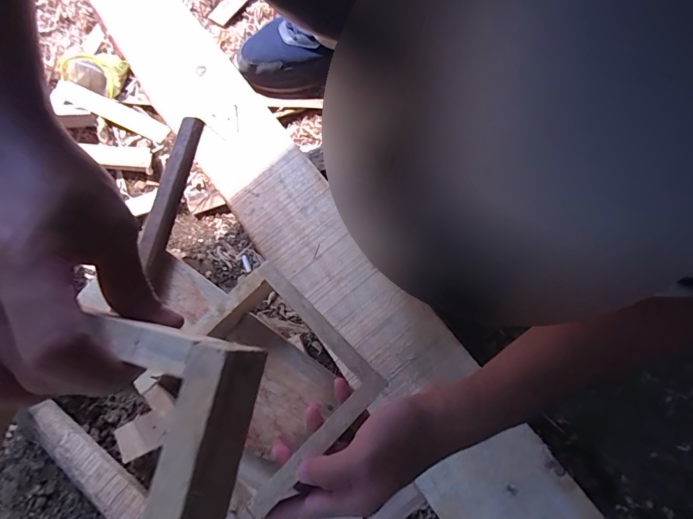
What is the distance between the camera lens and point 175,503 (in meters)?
0.151

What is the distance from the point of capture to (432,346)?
0.481 meters

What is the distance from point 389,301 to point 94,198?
35.1cm

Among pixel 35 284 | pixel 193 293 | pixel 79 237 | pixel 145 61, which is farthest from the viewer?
pixel 145 61

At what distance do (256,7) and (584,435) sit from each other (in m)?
0.733

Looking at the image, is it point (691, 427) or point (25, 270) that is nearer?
point (25, 270)

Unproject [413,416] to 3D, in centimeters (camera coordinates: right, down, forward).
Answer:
(4.7, 11.0, 30.5)

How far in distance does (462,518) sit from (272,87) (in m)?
0.555

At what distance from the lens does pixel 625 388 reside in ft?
1.708

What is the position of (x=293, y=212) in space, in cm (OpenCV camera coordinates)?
(-6.7, -6.1, 52.3)

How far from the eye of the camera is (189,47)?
592 mm

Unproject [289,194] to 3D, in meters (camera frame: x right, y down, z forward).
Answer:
(-0.073, -0.084, 0.526)

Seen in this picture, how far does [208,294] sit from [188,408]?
0.856 feet

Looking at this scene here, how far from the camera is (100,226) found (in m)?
0.198

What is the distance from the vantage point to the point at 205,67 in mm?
564

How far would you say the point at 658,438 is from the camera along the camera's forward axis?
20.13 inches

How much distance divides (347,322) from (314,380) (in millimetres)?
111

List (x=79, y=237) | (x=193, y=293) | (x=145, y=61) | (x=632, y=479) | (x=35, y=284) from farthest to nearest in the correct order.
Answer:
(x=145, y=61)
(x=632, y=479)
(x=193, y=293)
(x=79, y=237)
(x=35, y=284)

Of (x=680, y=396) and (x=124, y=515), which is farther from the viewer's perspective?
(x=680, y=396)

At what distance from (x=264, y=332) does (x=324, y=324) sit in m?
0.072

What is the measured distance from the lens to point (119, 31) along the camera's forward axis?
59.0 centimetres

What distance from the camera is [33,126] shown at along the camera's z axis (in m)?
0.197

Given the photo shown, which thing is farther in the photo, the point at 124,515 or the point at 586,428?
the point at 586,428
